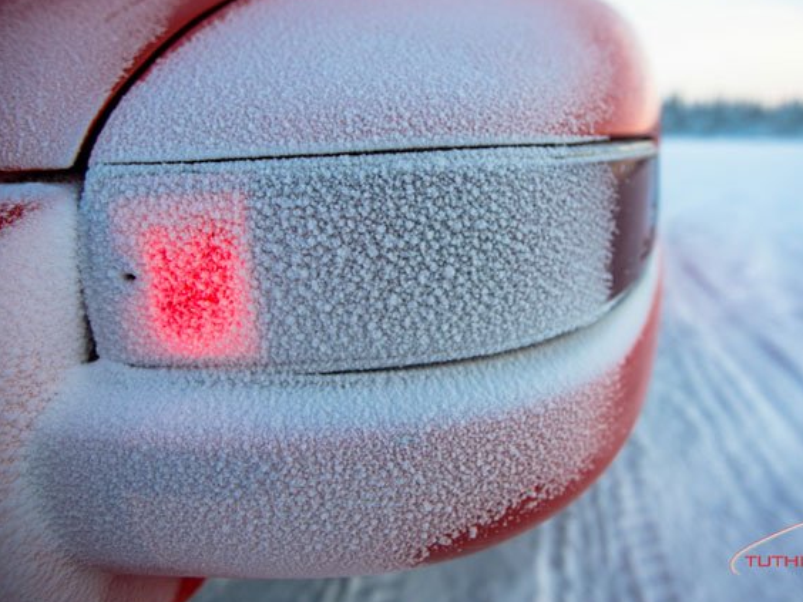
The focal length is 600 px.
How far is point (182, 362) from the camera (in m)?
0.370
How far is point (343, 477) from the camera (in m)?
0.357
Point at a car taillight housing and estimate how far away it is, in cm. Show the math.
Position in the image: (359, 252)
Opposite edges: (86, 278), (649, 231)
Span in pixels = sqrt((649 - 86)**2 + (278 - 231)**2) = 565 px
Real span ~ 34.1 cm
Depth = focal length * real span / span in pixels = 600 * 34.1 / 565 = 36.2 cm
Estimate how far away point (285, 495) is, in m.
0.357
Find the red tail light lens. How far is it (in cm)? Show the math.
Position in the image: (195, 289)
Opposite edges: (182, 225), (211, 355)
Span in pixels = sqrt((211 - 182)**2 + (355 - 225)**2) = 133 px
Real span ~ 8.0 cm
Depth = focal length * real span / span in pixels = 600 * 8.0 / 133 = 36.1 cm
